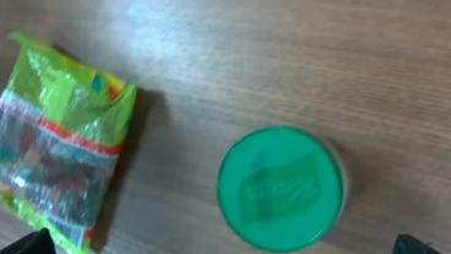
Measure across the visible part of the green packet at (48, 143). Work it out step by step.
Physical size ≈ 14.5 cm
Edges: (25, 219), (75, 61)
Apparent size = √((75 - 25)² + (219 - 61)²) = 166 px
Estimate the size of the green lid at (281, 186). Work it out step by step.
Physical size ≈ 6.4 cm
Edges: (281, 127), (281, 252)
Apparent size = 252 - 127 = 125 px
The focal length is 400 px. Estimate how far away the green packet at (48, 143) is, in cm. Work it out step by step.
Depth = focal length · physical size / apparent size = 400 · 14.5 / 166 = 34.9 cm
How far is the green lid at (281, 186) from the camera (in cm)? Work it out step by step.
Depth = focal length · physical size / apparent size = 400 · 6.4 / 125 = 20.5 cm
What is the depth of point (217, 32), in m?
0.320
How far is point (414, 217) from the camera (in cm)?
25.6
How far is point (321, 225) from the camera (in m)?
0.196
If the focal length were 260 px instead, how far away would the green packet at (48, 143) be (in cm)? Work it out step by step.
Depth = focal length · physical size / apparent size = 260 · 14.5 / 166 = 22.7 cm
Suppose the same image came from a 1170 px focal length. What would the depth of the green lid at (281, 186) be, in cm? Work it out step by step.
Depth = focal length · physical size / apparent size = 1170 · 6.4 / 125 = 59.9 cm
